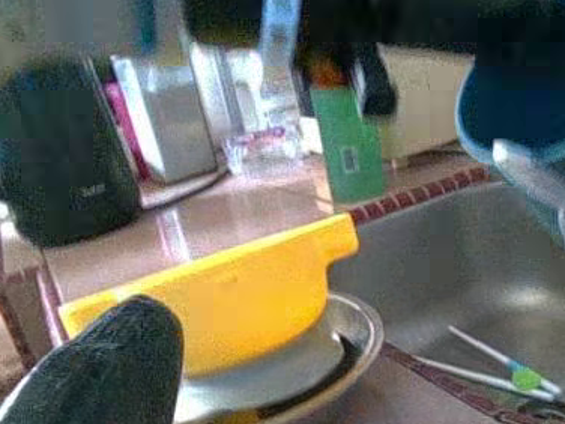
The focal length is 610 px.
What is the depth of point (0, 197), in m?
0.674
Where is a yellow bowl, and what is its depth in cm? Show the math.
Location: (245, 299)
Endpoints: (203, 259), (237, 365)
Span in pixels = √((237 - 203)² + (365 - 259)²) = 111 px
Physical span ≈ 4.9 cm
Distance = focal length · physical span / span in pixels = 610 · 4.9 / 111 = 26.9 cm
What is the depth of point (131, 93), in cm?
87.2
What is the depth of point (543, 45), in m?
0.231
